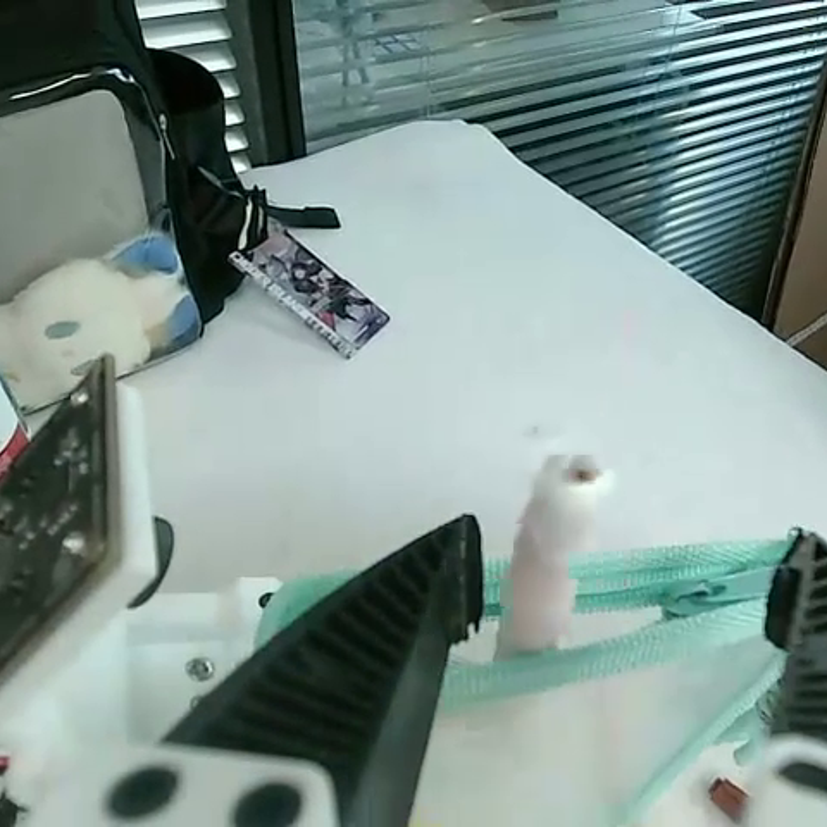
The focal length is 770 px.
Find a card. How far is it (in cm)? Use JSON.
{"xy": [309, 293], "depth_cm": 52.0}
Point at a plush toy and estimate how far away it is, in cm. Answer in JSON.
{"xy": [66, 310], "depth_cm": 41.4}
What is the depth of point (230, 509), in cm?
41.6
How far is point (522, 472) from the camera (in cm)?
45.6
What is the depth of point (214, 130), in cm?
47.1
